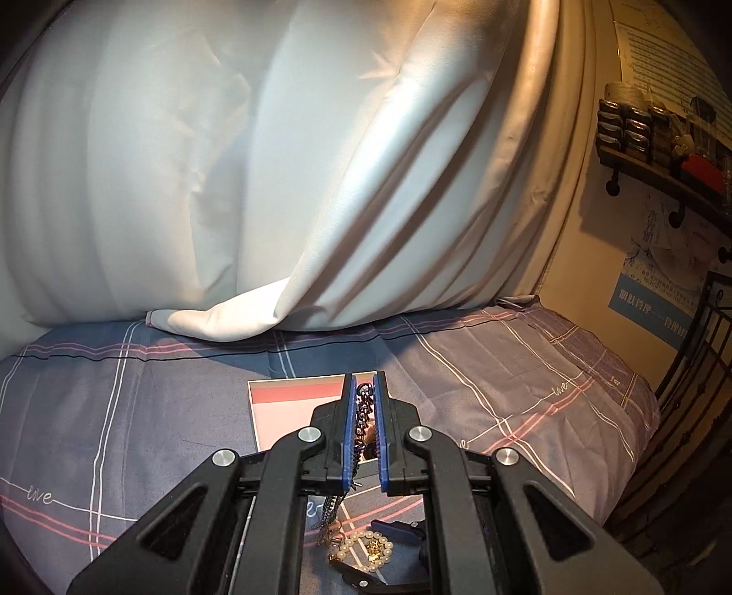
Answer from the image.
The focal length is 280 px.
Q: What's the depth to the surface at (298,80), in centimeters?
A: About 24.9 cm.
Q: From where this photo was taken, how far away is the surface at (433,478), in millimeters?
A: 62 mm, roughly.
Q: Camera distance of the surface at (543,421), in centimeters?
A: Looks like 41.8 cm.
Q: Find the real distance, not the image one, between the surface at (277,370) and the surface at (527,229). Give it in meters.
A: I'd say 0.738 m.
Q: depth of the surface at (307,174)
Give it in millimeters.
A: It's about 334 mm away.
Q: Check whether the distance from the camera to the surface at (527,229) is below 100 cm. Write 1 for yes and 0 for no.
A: 1
